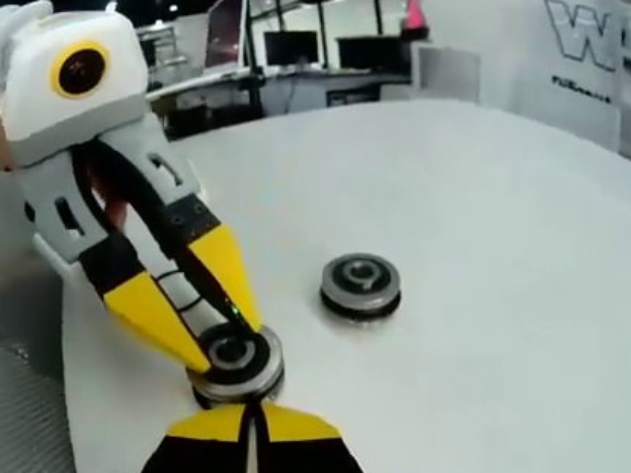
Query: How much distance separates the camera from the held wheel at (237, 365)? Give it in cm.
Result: 11.5 centimeters.
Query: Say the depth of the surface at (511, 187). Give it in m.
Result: 0.319 meters.
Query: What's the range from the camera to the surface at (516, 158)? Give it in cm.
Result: 42.4 centimeters.
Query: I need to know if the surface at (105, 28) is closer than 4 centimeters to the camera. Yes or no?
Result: No.
